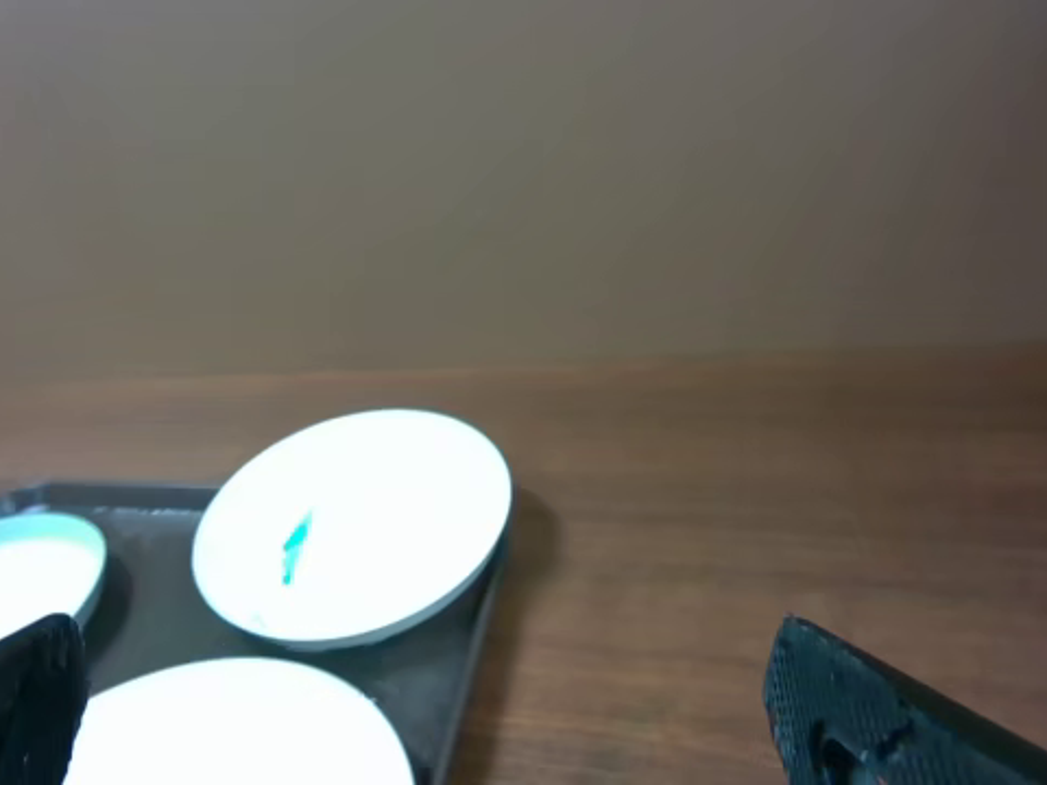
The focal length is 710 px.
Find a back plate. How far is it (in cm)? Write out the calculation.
Pixel: (354, 526)
Edge pixels: (205, 603), (500, 456)
Apparent span = √((500 - 205)² + (603 - 456)²) = 330 px
Real span ≈ 18.1 cm
Depth = focal length · real span / apparent span = 710 · 18.1 / 330 = 38.9 cm
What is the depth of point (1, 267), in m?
0.73
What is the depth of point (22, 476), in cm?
58.7
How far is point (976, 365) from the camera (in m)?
0.51
